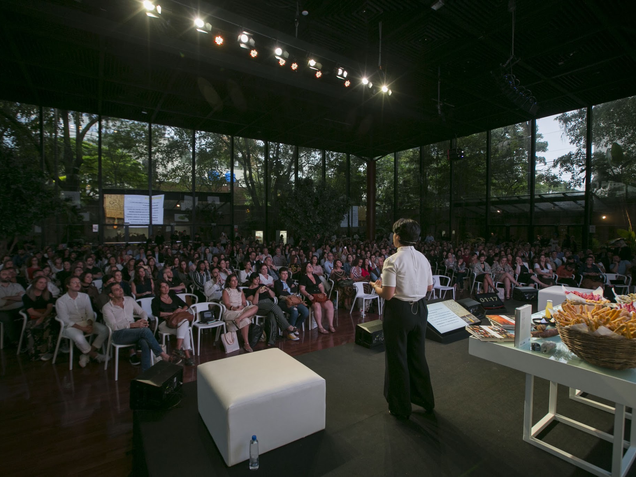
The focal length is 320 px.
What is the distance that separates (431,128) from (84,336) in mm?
11823

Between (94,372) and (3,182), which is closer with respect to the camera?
(94,372)

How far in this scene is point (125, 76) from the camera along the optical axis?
762 centimetres

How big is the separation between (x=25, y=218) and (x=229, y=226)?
653 cm

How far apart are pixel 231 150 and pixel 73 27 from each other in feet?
23.8

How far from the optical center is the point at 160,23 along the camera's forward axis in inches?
203

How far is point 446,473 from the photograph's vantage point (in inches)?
73.1

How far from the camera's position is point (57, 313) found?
12.4ft

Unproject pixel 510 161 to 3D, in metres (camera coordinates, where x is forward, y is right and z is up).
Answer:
(12.19, 7.21, 2.89)

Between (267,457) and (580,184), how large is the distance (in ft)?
41.6

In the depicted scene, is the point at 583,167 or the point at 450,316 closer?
the point at 450,316

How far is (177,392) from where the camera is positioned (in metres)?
2.52

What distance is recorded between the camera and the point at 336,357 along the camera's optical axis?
362 cm

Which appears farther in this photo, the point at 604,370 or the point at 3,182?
the point at 3,182

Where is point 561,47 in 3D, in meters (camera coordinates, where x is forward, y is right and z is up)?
(6.63, 4.94, 3.88)

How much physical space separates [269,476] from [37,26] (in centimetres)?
793

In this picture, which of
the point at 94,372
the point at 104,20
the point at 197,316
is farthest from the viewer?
the point at 104,20

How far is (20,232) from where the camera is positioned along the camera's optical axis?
635 cm

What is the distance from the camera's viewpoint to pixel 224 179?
40.4 feet

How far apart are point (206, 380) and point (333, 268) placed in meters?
4.61

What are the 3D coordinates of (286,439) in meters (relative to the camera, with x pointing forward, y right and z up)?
(2.01, -0.20, -1.26)

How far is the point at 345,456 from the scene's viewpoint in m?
1.96

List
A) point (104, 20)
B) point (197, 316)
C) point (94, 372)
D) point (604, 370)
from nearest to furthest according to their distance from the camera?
point (604, 370), point (94, 372), point (197, 316), point (104, 20)
